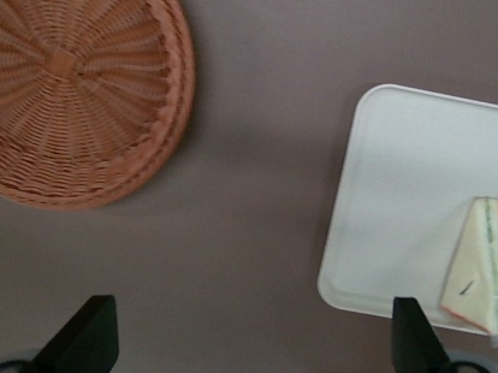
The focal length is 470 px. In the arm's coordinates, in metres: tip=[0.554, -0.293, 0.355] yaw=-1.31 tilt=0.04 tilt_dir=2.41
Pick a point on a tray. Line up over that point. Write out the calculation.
Tray: at (410, 182)
Where the gripper would land: (291, 138)
Gap right in the image ≈ 0.131 m
Gap up in the image ≈ -0.048 m
Image right, in the arm's axes = (cos(yaw), sin(yaw)) = (cos(-1.31), sin(-1.31)) = (0.258, -0.966)
Image up, in the arm's axes = (-sin(yaw), cos(yaw)) = (0.966, 0.258)
Move = gap right × image right + gap up × image up = 0.131 × (0.258, -0.966) + (-0.048) × (0.966, 0.258) = (-0.013, -0.139) m
Target = tip + move = (0.554, -0.293) + (-0.013, -0.139) = (0.541, -0.432) m
Length of the move = √((-0.013)² + (-0.139)²) = 0.140 m
Lined up before moving (within 0.02 m)? 0.140 ≥ 0.02, so no
